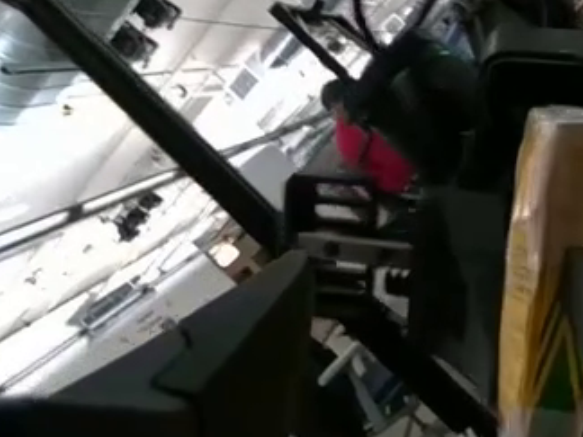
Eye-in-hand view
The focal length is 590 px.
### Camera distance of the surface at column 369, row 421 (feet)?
roughly 8.3 feet

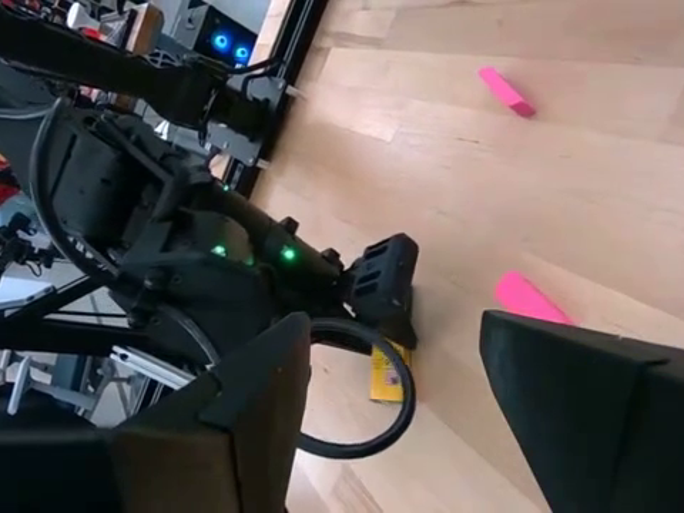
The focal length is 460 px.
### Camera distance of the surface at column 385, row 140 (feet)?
roughly 1.5 feet

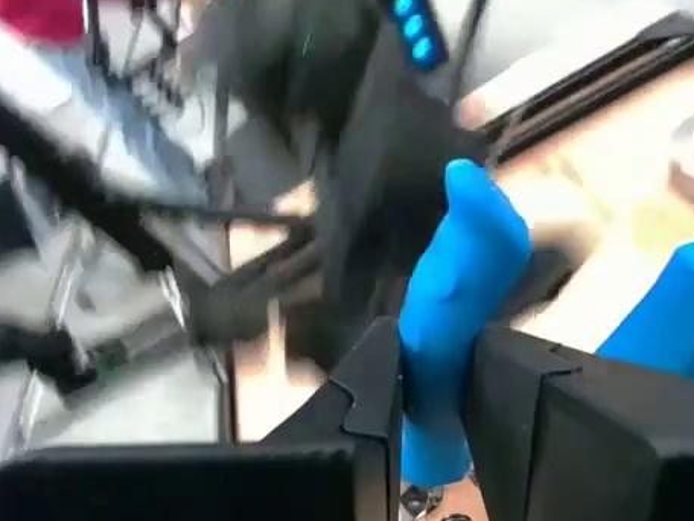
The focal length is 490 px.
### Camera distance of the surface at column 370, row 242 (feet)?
roughly 0.7 feet

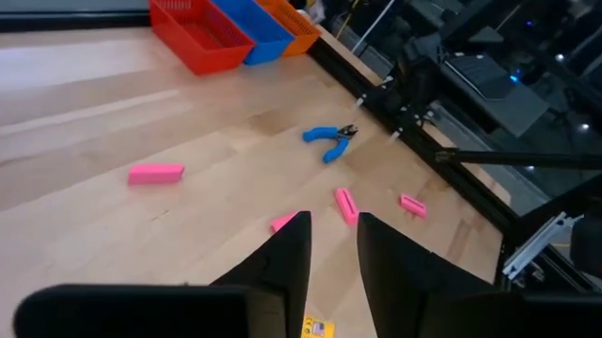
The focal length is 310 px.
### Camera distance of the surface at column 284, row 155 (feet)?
roughly 1.6 feet

